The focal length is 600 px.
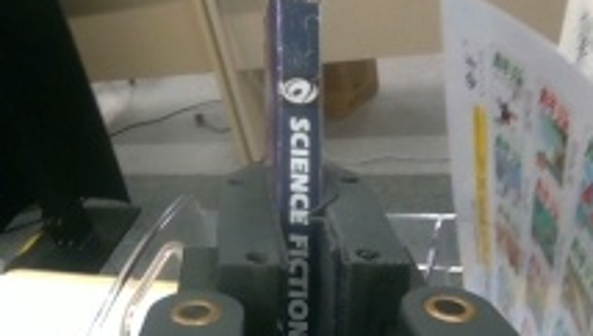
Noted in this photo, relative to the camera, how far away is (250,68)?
1.76 m

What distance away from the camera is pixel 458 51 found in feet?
0.87

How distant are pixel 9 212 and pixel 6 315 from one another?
129.3 centimetres

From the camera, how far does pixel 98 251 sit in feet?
5.47

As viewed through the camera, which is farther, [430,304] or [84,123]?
[84,123]

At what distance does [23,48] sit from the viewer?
138.4 cm

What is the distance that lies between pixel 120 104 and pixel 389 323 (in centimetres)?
259.0

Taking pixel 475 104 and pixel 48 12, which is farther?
pixel 48 12

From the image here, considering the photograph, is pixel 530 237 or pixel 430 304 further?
pixel 530 237

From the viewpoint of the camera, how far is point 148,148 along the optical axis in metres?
2.15

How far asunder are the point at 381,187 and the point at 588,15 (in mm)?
1476

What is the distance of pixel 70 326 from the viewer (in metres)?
0.52

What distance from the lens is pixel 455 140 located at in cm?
29.4

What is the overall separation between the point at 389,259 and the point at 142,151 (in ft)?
7.04

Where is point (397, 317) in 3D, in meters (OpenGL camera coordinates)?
(0.013, -0.019, -0.078)

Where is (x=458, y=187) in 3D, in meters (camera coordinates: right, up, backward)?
(0.080, -0.010, -0.312)

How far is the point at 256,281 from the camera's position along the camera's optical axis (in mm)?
82

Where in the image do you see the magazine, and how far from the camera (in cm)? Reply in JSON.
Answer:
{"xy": [292, 201], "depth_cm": 9.9}
